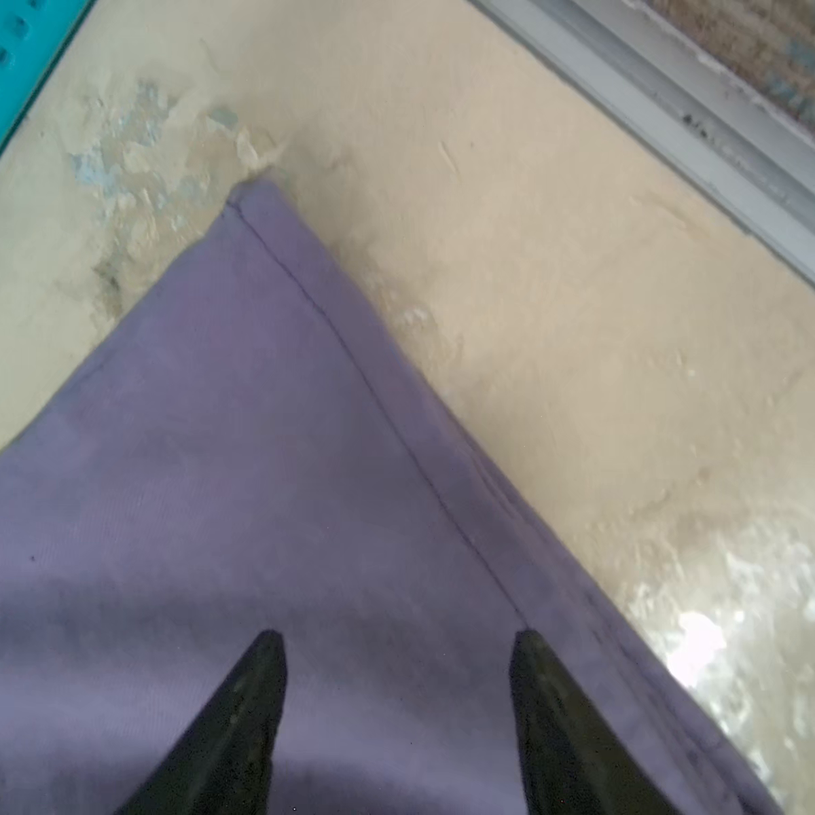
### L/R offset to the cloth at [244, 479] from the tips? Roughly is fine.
Left: 0.05 m.

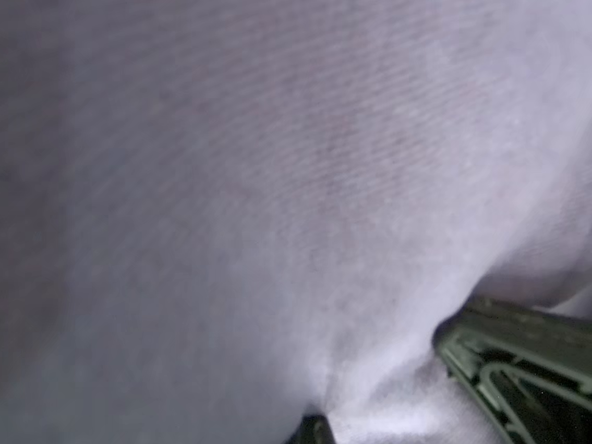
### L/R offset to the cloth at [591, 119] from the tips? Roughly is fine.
Right: 0.07 m.

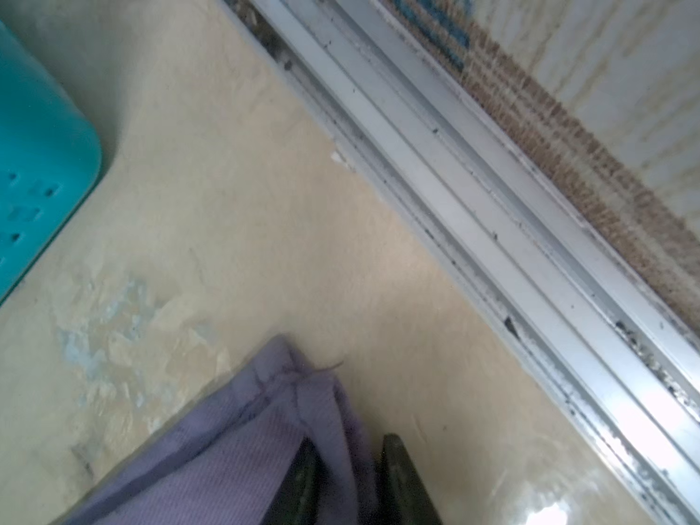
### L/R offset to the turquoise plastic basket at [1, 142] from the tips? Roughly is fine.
Left: 0.09 m.

